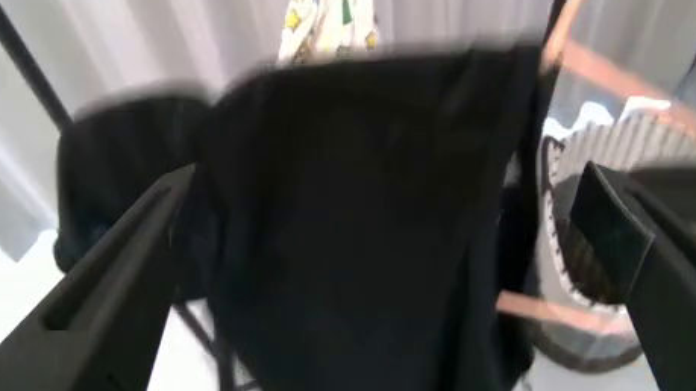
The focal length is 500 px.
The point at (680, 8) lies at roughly 143 centimetres from the camera.
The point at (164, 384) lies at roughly 116 centimetres from the camera.
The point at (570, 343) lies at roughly 97 centimetres from the camera.
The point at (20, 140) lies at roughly 135 centimetres from the camera.
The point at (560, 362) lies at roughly 111 centimetres from the camera.
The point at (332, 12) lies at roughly 57 centimetres from the camera.
